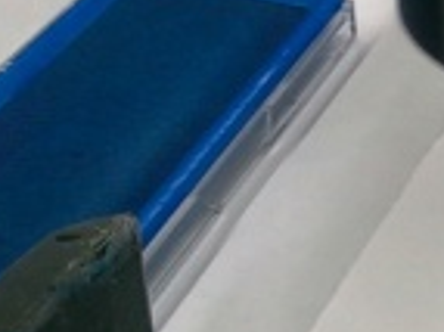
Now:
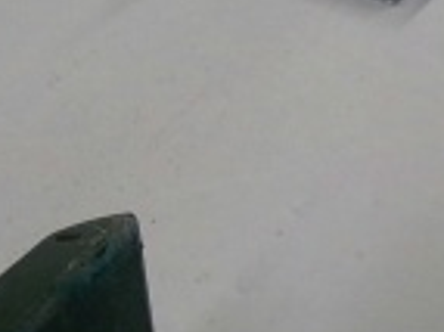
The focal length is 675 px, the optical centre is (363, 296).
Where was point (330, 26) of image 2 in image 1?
out of view
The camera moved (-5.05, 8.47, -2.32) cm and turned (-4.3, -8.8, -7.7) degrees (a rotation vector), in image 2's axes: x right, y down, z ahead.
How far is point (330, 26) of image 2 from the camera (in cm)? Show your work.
In image 1: out of view, so can't triangulate
Depth by eye ~ 19.3 cm
